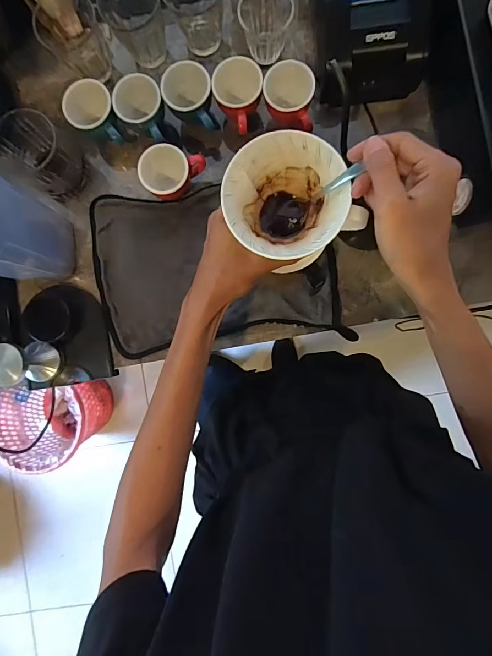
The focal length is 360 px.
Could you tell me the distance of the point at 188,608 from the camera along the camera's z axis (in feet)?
0.839

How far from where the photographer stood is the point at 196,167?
1.579 feet

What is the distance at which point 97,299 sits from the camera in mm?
515

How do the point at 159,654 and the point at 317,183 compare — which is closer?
the point at 159,654

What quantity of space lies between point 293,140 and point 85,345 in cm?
38.0

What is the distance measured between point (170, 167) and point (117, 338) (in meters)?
0.249

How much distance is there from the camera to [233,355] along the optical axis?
1444mm

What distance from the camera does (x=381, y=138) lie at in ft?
0.937

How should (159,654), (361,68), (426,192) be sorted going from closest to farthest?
(159,654) → (426,192) → (361,68)

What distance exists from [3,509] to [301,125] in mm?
1819

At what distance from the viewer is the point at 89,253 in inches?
20.49

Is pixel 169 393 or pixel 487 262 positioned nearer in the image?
pixel 169 393

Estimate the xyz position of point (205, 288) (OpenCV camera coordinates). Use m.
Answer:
(-0.040, -0.039, 0.361)

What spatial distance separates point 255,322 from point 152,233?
19.0cm

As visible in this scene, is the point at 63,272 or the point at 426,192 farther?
the point at 63,272

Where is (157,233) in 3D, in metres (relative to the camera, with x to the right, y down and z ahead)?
(-0.124, -0.132, 0.507)

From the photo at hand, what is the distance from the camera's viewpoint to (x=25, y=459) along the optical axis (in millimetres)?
1190

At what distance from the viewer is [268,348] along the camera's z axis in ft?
4.818

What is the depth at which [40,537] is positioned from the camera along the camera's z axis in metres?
1.559

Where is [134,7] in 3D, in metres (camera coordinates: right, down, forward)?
(-0.153, -0.437, 0.496)

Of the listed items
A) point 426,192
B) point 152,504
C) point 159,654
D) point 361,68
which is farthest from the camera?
point 361,68

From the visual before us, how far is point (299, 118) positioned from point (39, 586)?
1943 mm

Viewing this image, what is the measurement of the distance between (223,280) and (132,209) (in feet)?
0.786
